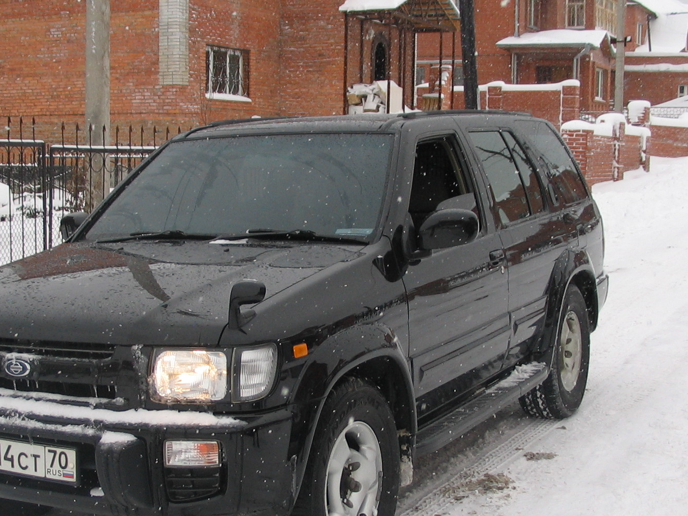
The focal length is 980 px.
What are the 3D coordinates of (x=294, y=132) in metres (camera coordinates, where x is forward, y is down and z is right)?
(4.80, -0.61, -0.24)

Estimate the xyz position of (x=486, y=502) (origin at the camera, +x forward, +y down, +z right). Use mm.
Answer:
(4682, 1172, 681)

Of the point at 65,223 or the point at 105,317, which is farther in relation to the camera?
the point at 65,223

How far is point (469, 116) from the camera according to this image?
539 centimetres

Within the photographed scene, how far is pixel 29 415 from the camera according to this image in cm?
334

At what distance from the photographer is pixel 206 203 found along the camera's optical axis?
4.62 m

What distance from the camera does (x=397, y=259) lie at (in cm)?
417

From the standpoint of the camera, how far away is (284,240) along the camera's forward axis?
4233 mm

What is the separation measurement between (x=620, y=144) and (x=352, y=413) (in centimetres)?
2069

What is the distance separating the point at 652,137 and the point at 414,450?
89.2 feet

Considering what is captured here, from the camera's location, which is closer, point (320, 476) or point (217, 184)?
point (320, 476)

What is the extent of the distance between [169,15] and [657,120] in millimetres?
14712

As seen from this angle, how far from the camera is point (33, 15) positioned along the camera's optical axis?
84.7 feet

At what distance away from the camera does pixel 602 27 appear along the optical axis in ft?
167

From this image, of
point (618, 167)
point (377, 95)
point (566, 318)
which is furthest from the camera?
point (377, 95)

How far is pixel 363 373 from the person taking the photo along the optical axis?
3.90 m

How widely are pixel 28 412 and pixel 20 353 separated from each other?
0.23m

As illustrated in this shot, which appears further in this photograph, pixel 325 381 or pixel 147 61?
pixel 147 61

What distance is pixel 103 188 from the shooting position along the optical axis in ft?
35.8

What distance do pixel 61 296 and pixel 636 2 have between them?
64619 mm

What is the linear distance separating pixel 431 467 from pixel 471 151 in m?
1.69

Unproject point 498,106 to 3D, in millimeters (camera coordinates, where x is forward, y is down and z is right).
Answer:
(31817, -4820, 4930)

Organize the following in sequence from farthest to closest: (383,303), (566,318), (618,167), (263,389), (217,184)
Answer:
(618,167) → (566,318) → (217,184) → (383,303) → (263,389)
